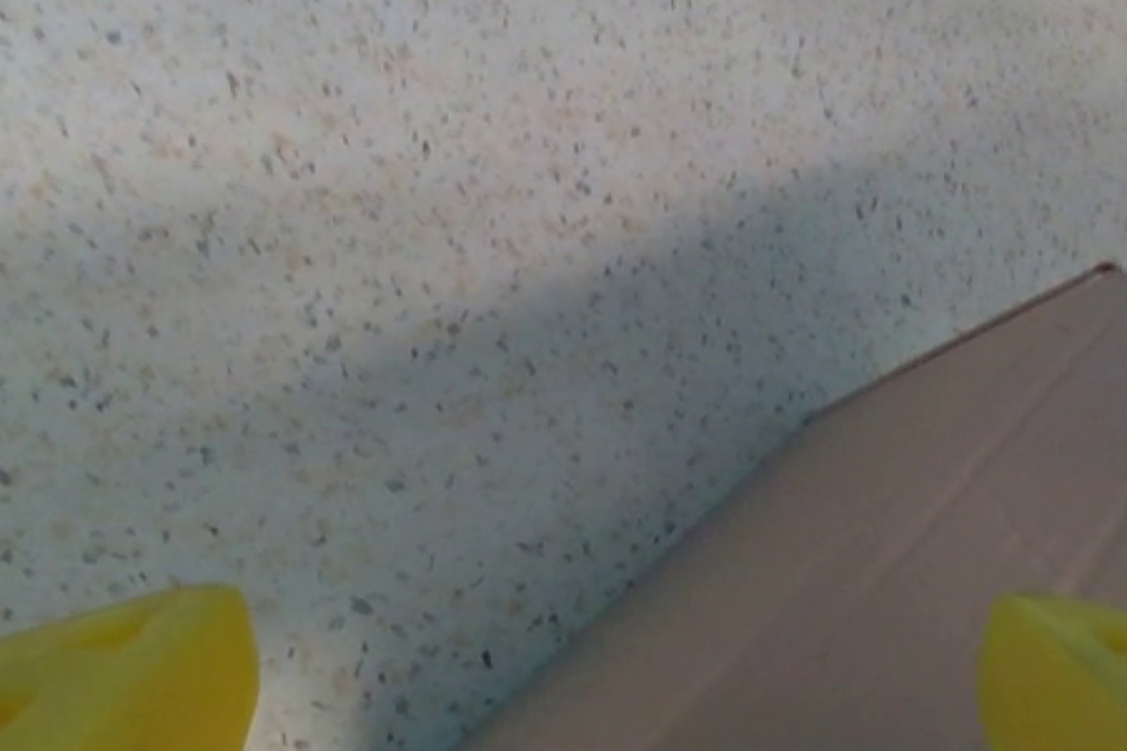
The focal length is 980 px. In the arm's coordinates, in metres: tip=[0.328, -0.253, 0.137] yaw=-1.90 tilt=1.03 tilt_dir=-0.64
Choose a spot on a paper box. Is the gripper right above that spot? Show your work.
Paper box: at (927, 587)
Spot straight below the gripper: (332, 711)
Gap right in the picture ≈ 0.060 m
Gap up in the picture ≈ 0.013 m
Picture right, in the arm's axes = (cos(yaw), sin(yaw)) = (cos(-1.90), sin(-1.90)) = (-0.323, -0.946)
Picture up, in the arm's axes = (-sin(yaw), cos(yaw)) = (0.946, -0.323)
Move = gap right × picture right + gap up × picture up = 0.060 × (-0.323, -0.946) + 0.013 × (0.946, -0.323) = (-0.007, -0.061) m
Target = tip + move = (0.328, -0.253) + (-0.007, -0.061) = (0.321, -0.314) m
Distance to move = √((-0.007)² + (-0.061)²) = 0.061 m
Lined up (within 0.02 m)? 0.061 ≥ 0.02, so no
